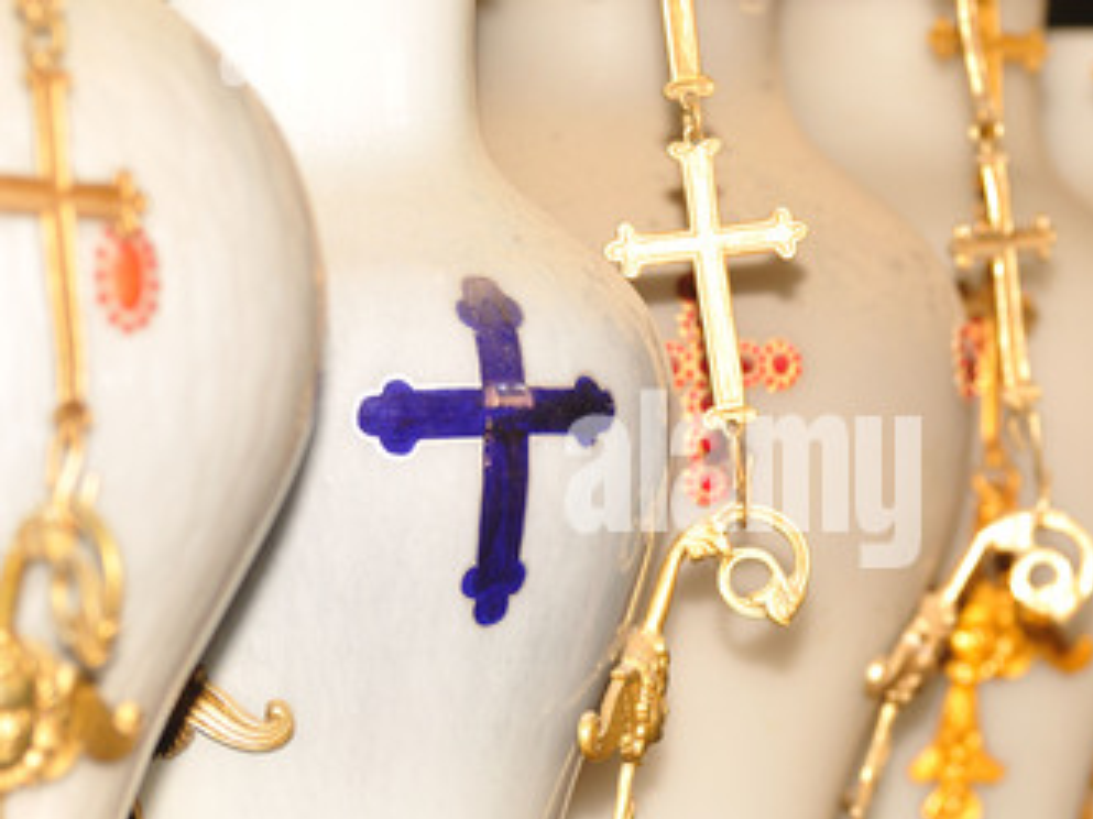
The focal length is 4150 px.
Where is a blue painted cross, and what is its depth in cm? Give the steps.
Pixel: (496, 430)
Opposite edges: (483, 279), (496, 622)
Span in pixels = √((496 − 483)² + (622 − 279)²) = 343 px
Real span ≈ 11.1 cm
Depth = focal length × real span / span in pixels = 4150 × 11.1 / 343 = 134.3 cm
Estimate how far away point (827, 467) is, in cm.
152.8
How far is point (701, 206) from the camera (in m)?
1.463
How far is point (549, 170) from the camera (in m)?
1.499
